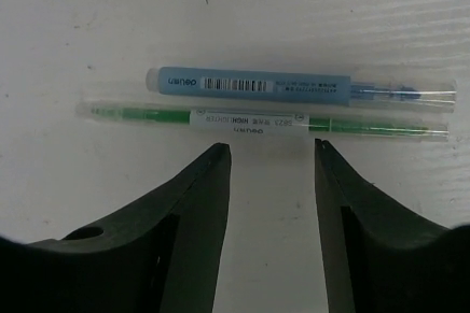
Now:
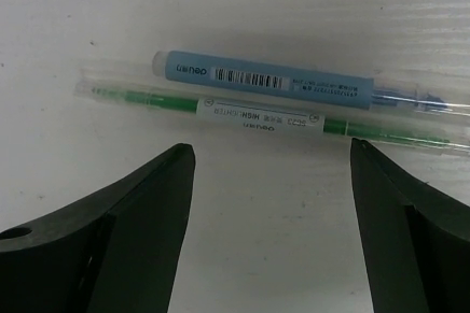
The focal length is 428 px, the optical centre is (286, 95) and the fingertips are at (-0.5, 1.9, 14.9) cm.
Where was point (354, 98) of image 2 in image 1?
[333, 94]
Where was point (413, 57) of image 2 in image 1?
[385, 53]
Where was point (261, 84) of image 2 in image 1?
[247, 89]
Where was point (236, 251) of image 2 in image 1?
[238, 258]
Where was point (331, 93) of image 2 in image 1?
[312, 91]
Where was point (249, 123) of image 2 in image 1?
[239, 127]
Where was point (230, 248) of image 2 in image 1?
[232, 256]
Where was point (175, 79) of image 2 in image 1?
[167, 92]
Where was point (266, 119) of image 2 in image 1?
[255, 123]
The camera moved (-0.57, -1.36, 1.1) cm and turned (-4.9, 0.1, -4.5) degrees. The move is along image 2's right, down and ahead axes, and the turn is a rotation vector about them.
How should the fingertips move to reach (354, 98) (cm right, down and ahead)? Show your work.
In image 1: (333, 94)
Lens distortion: small
Corrected for the turn = (333, 94) rotated by (4.9, -0.1, 4.5) degrees = (334, 61)
Disparity in y = 61 - 98 = -37 px
Pixels from centre = 61 - 95 = -34 px
Depth = (focal length · move down - pixels from centre · move ahead) / disparity = (428 · (-1.36) - (-34) · 1.1) / (-37) = (-582.08 - (-37.4)) / (-37) = -544.68 / (-37) = 14.7 cm
Right of the camera = (x - centre x) · depth / focal length = (354 - 286) · 14.7 / 428 = 2.3 cm
Down from the camera = (y - centre y) · depth / focal length = (98 - 95) · 14.7 / 428 = 0.1 cm
Offset = (right, down, depth) - fingertips = (2.3, 0.1, 14.7) - (-0.5, 1.9, 14.9) = (2.8, -1.8, -0.2) cm
Between the fingers? maybe
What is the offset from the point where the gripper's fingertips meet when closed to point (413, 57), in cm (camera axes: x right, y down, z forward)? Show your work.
In image 1: (385, 53)
Lens distortion: small
Corrected for the turn = (385, 53) rotated by (4.9, -0.1, 4.5) degrees = (390, 24)
Disparity in y = 24 - 57 = -33 px
Pixels from centre = 24 - 95 = -71 px
Depth = (focal length · move down - pixels from centre · move ahead) / disparity = (428 · (-1.36) - (-71) · 1.1) / (-33) = (-582.08 - (-78.1)) / (-33) = -503.98 / (-33) = 15.3 cm
Right of the camera = (x - centre x) · depth / focal length = (413 - 286) · 15.3 / 428 = 4.5 cm
Down from the camera = (y - centre y) · depth / focal length = (57 - 95) · 15.3 / 428 = -1.4 cm
Offset = (right, down, depth) - fingertips = (4.5, -1.4, 15.3) - (-0.5, 1.9, 14.9) = (5.0, -3.3, 0.4) cm
Between the fingers? no
